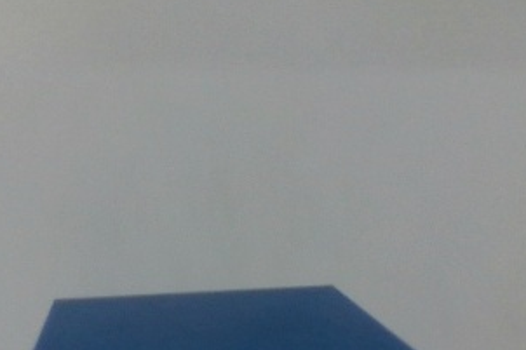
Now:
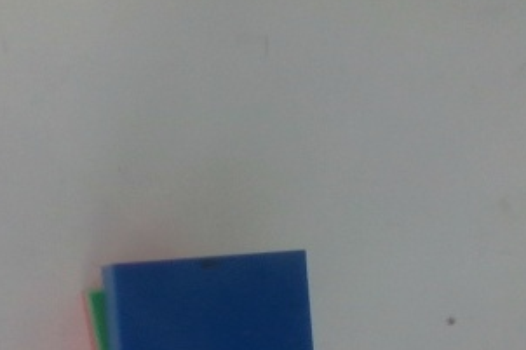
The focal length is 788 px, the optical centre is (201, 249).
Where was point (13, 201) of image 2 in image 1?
out of view
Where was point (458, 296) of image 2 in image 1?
out of view
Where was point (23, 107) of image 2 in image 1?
out of view
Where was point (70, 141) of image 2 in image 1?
out of view
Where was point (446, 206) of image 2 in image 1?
out of view
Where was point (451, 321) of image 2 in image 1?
out of view
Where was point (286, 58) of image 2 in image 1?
out of view
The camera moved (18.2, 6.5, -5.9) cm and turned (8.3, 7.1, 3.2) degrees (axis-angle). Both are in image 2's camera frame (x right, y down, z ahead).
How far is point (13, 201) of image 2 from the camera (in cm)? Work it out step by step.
In image 1: out of view, so can't triangulate
Estimated depth ≈ 32.9 cm
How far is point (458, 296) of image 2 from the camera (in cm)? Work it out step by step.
In image 1: out of view, so can't triangulate
Estimated depth ≈ 37.4 cm
